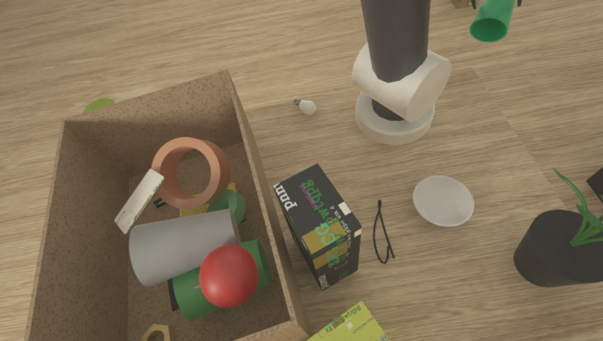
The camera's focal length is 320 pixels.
Looking at this photo, is the bulb at column 305, row 106 farther from the camera than the bowl at column 443, row 201? Write 1 for yes and 0 for no.
1
Range to the card at column 139, row 200 in meters? Tell me briefly.
About 0.430m.
Which is farther out, the cup at column 179, row 244 or point column 494, row 38? Tell me briefly.
point column 494, row 38
At what distance from the camera does point column 333, row 200 appear in meters? Tell me briefly.
Its depth is about 0.352m.
